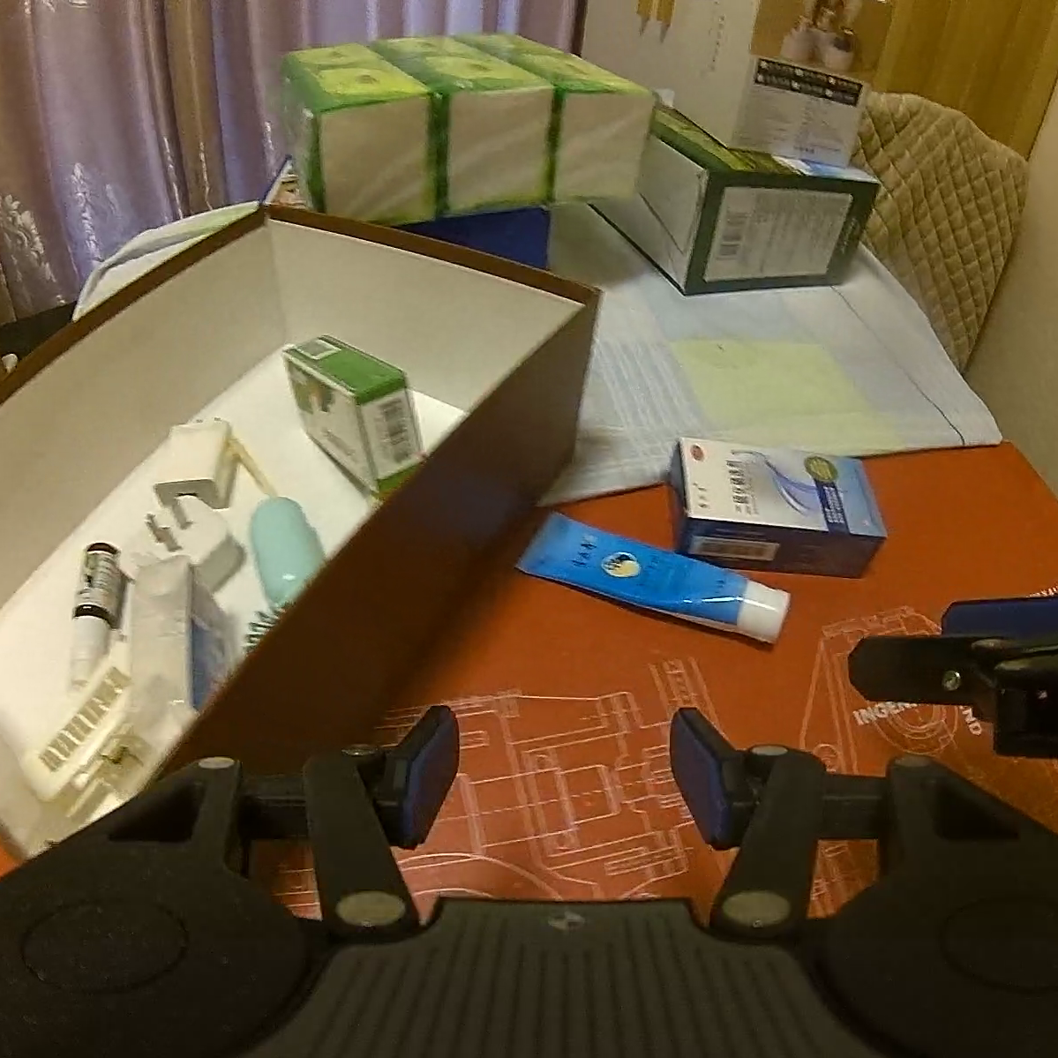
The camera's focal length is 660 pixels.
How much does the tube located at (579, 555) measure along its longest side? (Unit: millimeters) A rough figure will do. 139 millimeters.
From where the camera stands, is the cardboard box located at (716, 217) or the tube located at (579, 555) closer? The tube.
